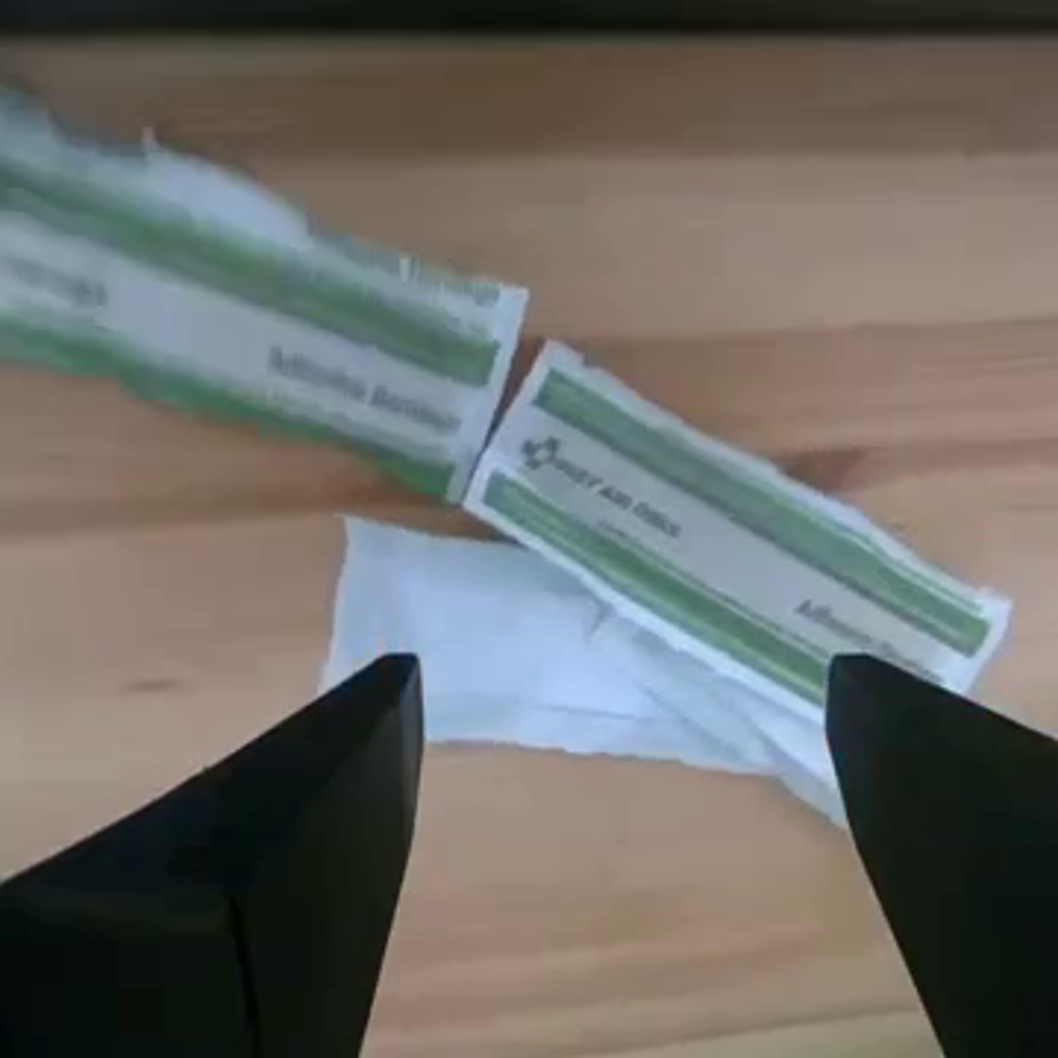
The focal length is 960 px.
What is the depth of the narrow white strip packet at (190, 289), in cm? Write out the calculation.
True span ~ 3.3 cm
Opposite edges: (150, 396), (234, 174)
Span in the image = sqrt((234 - 150)**2 + (396 - 174)**2) = 237 px
Depth = focal length * true span / span in the image = 960 * 3.3 / 237 = 13.4 cm
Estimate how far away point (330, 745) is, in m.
0.08
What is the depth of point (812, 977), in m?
0.18
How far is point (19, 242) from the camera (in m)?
0.12
